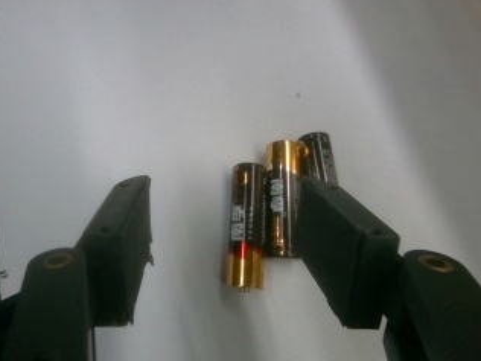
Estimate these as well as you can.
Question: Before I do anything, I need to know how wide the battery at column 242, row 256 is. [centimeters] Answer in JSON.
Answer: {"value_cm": 1.2}

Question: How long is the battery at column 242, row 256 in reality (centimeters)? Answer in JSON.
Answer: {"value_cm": 5.0}

